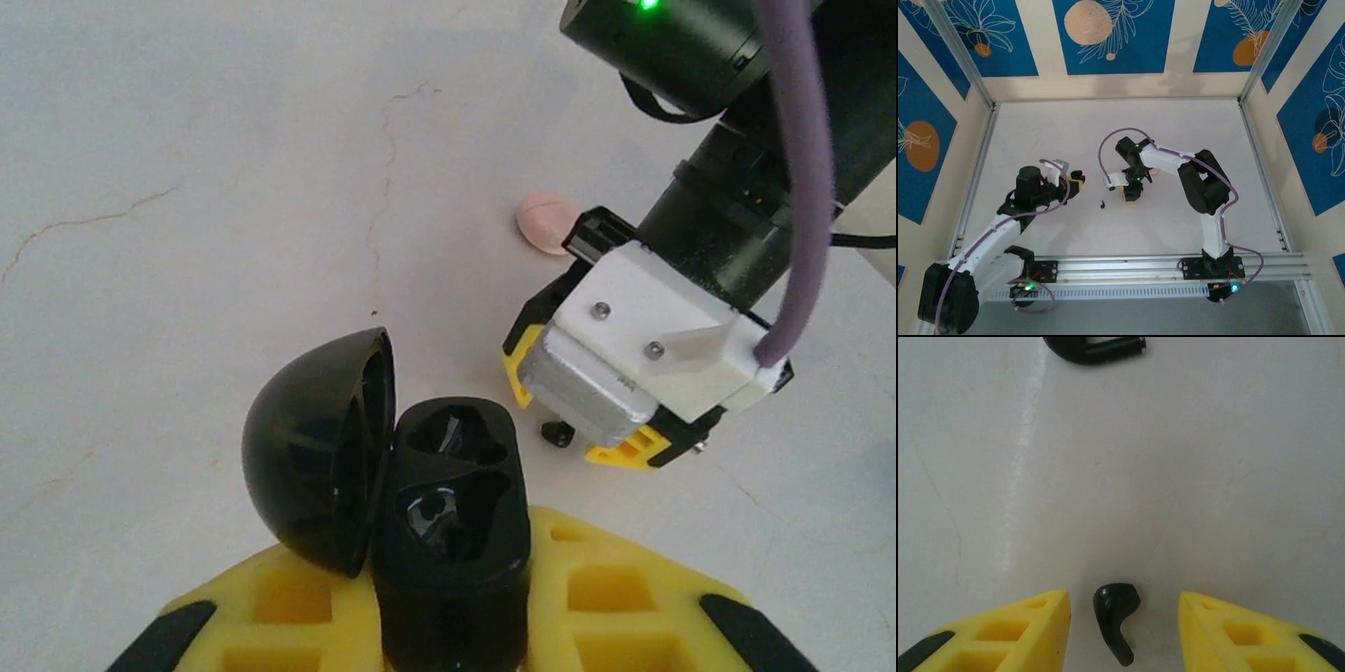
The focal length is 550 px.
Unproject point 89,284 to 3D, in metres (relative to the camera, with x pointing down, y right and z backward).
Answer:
(-0.021, -0.153, -0.233)

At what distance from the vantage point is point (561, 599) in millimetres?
62

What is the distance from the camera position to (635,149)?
51.5cm

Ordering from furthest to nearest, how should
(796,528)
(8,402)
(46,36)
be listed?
(796,528) > (46,36) > (8,402)

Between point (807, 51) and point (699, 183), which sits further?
point (699, 183)

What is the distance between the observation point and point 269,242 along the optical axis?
28.4 centimetres

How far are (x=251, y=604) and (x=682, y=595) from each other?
0.162 ft

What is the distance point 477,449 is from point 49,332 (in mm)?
206

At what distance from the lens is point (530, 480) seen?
269 mm

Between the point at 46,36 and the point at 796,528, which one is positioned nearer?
the point at 46,36

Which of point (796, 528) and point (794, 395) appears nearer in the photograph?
point (796, 528)

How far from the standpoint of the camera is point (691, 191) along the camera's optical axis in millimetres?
206

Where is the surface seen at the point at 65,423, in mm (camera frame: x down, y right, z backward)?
(33, -141, -201)

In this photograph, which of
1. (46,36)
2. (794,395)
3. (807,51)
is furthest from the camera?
(794,395)

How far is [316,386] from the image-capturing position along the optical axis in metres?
0.073

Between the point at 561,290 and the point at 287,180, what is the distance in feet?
0.572

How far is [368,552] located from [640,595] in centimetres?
3.3

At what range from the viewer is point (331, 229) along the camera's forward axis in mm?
306

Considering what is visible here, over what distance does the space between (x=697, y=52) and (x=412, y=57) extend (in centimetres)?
32.7

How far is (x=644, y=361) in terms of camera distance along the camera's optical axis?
0.535 ft

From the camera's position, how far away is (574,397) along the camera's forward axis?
6.70 inches

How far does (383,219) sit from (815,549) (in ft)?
1.062

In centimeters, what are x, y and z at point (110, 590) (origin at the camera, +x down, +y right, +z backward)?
(8.4, -11.2, -18.0)
